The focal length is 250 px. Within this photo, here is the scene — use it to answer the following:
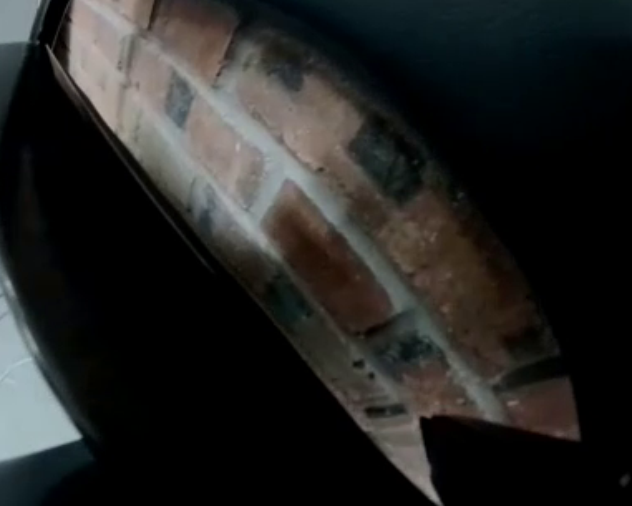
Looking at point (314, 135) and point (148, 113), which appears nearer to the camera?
point (314, 135)

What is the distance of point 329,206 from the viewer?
0.465 ft

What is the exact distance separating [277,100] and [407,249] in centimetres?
10.8

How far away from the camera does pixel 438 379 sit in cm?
13.9

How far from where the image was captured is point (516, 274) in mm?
98

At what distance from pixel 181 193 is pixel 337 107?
0.564 feet

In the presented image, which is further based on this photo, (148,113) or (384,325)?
(148,113)

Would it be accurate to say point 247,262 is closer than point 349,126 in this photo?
No

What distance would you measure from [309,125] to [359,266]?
0.269 ft

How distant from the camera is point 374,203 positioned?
0.415 feet

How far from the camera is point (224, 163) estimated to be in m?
0.174

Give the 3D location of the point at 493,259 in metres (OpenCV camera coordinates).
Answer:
(0.081, 0.001, 0.103)

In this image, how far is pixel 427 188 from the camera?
11.0cm

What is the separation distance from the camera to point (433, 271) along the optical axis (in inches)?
4.75

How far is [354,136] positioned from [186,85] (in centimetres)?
14.4

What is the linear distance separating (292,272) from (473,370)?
0.134 metres

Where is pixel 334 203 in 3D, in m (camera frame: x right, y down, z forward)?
(0.010, -0.028, 0.139)

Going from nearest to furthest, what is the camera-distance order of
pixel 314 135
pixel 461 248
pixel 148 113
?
pixel 461 248 → pixel 314 135 → pixel 148 113

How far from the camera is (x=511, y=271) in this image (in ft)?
0.325

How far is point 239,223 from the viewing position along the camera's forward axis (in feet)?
0.622

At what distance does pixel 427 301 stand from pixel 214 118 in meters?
0.181

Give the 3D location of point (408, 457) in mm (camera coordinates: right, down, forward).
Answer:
(93, 192, 184)

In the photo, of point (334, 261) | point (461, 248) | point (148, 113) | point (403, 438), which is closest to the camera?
point (461, 248)
